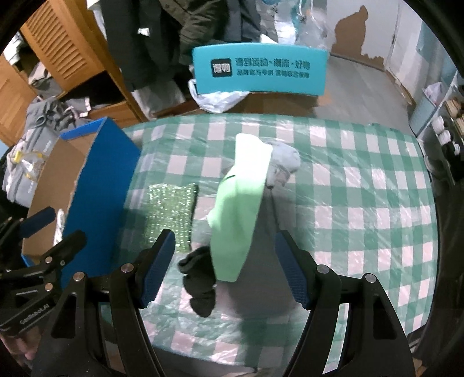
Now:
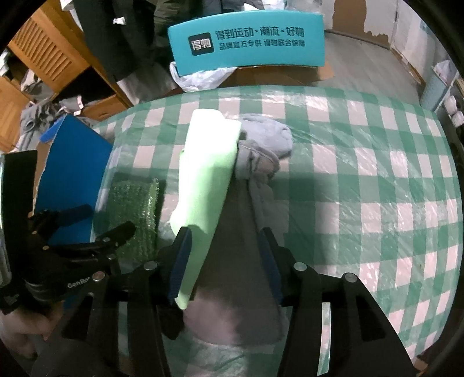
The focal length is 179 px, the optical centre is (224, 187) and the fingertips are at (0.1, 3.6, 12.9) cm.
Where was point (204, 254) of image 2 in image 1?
[246, 247]
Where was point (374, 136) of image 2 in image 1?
[359, 158]
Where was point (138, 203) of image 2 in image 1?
[175, 203]
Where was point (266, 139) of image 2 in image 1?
[283, 158]
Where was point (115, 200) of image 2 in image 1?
[152, 199]
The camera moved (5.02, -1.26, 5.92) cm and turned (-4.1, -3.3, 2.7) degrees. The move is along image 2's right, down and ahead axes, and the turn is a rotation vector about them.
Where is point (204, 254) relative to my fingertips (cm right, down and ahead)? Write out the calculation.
In image 1: (246, 247)
Lens distortion: small
With the camera's turn undone = (246, 247) rotated by (4.1, 3.3, -2.7) degrees = (258, 232)
Parallax in x = 258 - 204 = 54 px
Pixels from centre = 258 - 224 = 34 px
Depth = (focal length * move right - pixels from centre * move ahead) / parallax = (179 * 5.02 - 34 * 5.92) / 54 = (898.58 - 201.28) / 54 = 697.3 / 54 = 12.9 cm
Right of the camera: about -1.6 cm
Down from the camera: about 5.1 cm
From the fingertips = (right, down, depth) - fingertips = (-1.6, 5.1, 12.9) - (0.1, 3.6, 12.9) = (-1.7, 1.5, 0.0) cm
Between the fingers? maybe
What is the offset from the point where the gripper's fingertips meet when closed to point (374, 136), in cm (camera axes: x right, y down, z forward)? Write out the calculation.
In image 1: (359, 158)
Lens distortion: too large to triangulate
Estimated depth: about 16.7 cm
Right of the camera: about 19.7 cm
Down from the camera: about -6.7 cm
From the fingertips = (right, down, depth) - fingertips = (19.7, -6.7, 16.7) - (0.1, 3.6, 12.9) = (19.6, -10.3, 3.8) cm
Between the fingers? no
